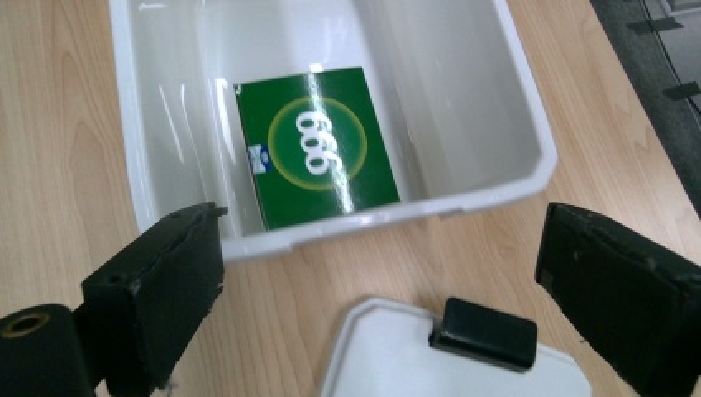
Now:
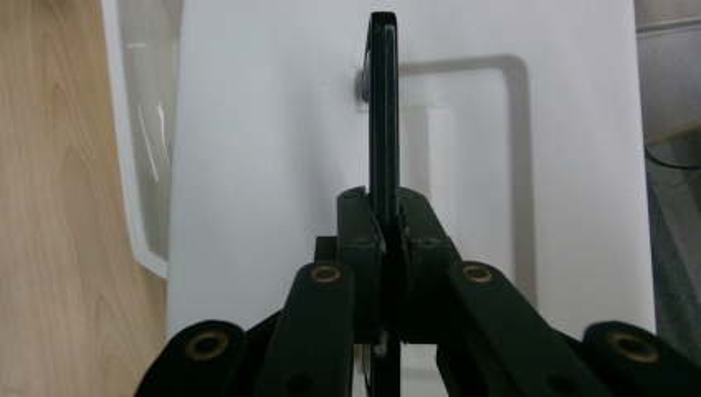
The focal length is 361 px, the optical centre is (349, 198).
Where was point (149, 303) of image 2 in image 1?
hidden
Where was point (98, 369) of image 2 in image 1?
hidden
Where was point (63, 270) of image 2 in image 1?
[73, 262]
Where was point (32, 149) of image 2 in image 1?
[39, 125]
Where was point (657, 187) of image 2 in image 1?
out of view
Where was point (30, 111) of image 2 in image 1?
[38, 83]
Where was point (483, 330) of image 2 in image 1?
on the gripper
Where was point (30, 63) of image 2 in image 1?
[38, 30]
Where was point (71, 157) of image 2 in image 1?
[83, 133]
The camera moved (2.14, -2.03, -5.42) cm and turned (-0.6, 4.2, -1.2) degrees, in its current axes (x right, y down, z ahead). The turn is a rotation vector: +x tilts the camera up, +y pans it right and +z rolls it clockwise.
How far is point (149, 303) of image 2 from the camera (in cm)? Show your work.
Match in image 1: hidden, so can't triangulate
Estimated depth ≈ 28.8 cm
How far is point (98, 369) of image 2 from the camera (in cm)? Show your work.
Match in image 1: hidden, so can't triangulate
Estimated depth ≈ 27.1 cm
